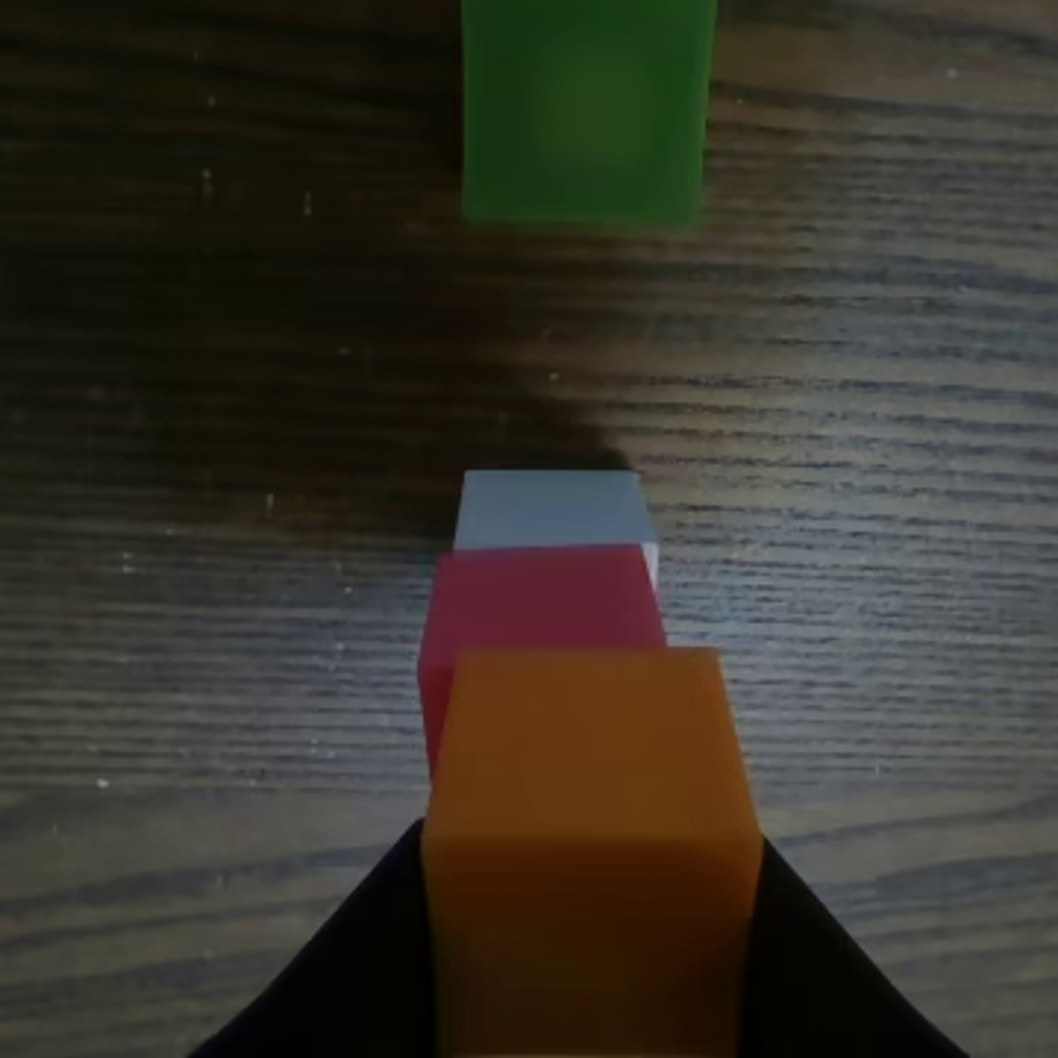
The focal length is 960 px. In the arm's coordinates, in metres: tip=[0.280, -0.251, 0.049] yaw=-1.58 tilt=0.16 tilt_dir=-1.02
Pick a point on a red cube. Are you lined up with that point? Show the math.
Red cube: pixel (533, 612)
Spot straight below the gripper: (575, 883)
Offset right in the image ≈ -0.003 m
Offset up in the image ≈ 0.020 m
Image right, in the arm's axes = (cos(yaw), sin(yaw)) = (cos(-1.58), sin(-1.58)) = (-0.009, -1.000)
Image up, in the arm's axes = (-sin(yaw), cos(yaw)) = (1.000, -0.009)
Move = offset right · image right + offset up · image up = -0.003 · (-0.009, -1.000) + 0.020 · (1.000, -0.009) = (0.020, 0.003) m
New position = tip + move = (0.280, -0.251) + (0.020, 0.003) = (0.300, -0.248) m
Distance to move = √(0.020² + 0.003²) = 0.02022 m
Lined up (within 0.02 m)? 0.02022 ≥ 0.02, so no
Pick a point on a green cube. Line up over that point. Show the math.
Green cube: pixel (592, 107)
Spot straight below the gripper: (575, 883)
Offset right in the image ≈ 0.005 m
Offset up in the image ≈ 0.073 m
Image right, in the arm's axes = (cos(yaw), sin(yaw)) = (cos(-1.58), sin(-1.58)) = (-0.009, -1.000)
Image up, in the arm's axes = (-sin(yaw), cos(yaw)) = (1.000, -0.009)
Move = offset right · image right + offset up · image up = 0.005 · (-0.009, -1.000) + 0.073 · (1.000, -0.009) = (0.073, -0.006) m
New position = tip + move = (0.280, -0.251) + (0.073, -0.006) = (0.353, -0.257) m
Distance to move = √(0.073² + (-0.006)²) = 0.073 m
Already lined up (within 0.02 m)? 0.073 ≥ 0.02, so no
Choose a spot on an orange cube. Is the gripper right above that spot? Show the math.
Orange cube: pixel (592, 839)
Spot straight below the gripper: (575, 883)
Offset right in the image ≈ 0.001 m
Offset up in the image ≈ 0.018 m
Image right, in the arm's axes = (cos(yaw), sin(yaw)) = (cos(-1.58), sin(-1.58)) = (-0.009, -1.000)
Image up, in the arm's axes = (-sin(yaw), cos(yaw)) = (1.000, -0.009)
Move = offset right · image right + offset up · image up = 0.001 · (-0.009, -1.000) + 0.018 · (1.000, -0.009) = (0.018, -0.001) m
New position = tip + move = (0.280, -0.251) + (0.018, -0.001) = (0.298, -0.252) m
Distance to move = √(0.018² + (-0.001)²) = 0.018 m
Lined up (within 0.02 m)? 0.018 < 0.02, so yes
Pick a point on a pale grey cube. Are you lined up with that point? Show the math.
Pale grey cube: pixel (553, 512)
Spot straight below the gripper: (575, 883)
Offset right in the image ≈ 0.001 m
Offset up in the image ≈ 0.023 m
Image right, in the arm's axes = (cos(yaw), sin(yaw)) = (cos(-1.58), sin(-1.58)) = (-0.009, -1.000)
Image up, in the arm's axes = (-sin(yaw), cos(yaw)) = (1.000, -0.009)
Move = offset right · image right + offset up · image up = 0.001 · (-0.009, -1.000) + 0.023 · (1.000, -0.009) = (0.023, -0.001) m
New position = tip + move = (0.280, -0.251) + (0.023, -0.001) = (0.303, -0.252) m
Distance to move = √(0.023² + (-0.001)²) = 0.023 m
Lined up (within 0.02 m)? 0.023 ≥ 0.02, so no
